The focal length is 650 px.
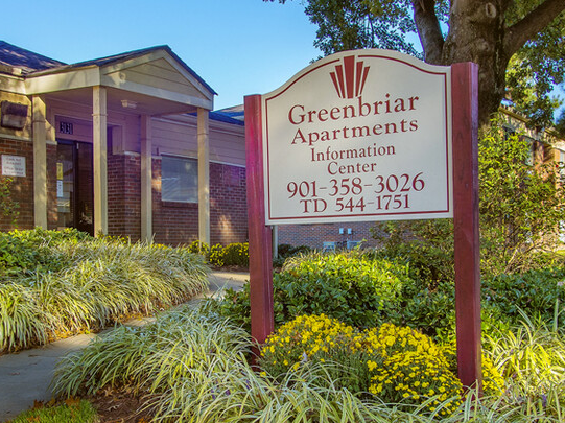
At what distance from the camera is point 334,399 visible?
3.66 m

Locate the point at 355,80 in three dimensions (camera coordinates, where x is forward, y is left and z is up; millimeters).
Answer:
(4572, -497, 890)

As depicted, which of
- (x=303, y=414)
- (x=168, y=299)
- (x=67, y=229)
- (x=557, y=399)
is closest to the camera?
(x=303, y=414)

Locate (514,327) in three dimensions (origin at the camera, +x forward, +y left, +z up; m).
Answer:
(5.65, -1.99, -1.01)

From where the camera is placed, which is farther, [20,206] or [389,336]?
[20,206]

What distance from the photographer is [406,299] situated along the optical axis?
6.11m

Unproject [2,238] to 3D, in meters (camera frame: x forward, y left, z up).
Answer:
(7.92, 3.50, -0.34)

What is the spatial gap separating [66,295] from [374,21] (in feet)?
35.1

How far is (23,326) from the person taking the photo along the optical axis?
6.26 m

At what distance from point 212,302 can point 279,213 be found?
1.60m

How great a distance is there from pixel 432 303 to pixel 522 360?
943mm

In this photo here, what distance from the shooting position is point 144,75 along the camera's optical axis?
12736 mm

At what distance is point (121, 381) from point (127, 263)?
4.04 m

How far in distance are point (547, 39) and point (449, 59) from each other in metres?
6.22

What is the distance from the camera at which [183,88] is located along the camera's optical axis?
45.2 feet

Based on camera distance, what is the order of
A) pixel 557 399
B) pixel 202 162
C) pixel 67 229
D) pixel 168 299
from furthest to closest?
pixel 202 162
pixel 67 229
pixel 168 299
pixel 557 399

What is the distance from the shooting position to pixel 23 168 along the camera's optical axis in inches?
470

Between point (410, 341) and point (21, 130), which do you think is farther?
point (21, 130)

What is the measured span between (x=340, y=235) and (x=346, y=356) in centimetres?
1499

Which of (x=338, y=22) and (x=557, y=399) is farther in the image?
(x=338, y=22)

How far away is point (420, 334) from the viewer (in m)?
4.34

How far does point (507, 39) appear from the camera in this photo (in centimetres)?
957

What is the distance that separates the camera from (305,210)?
4.71 m
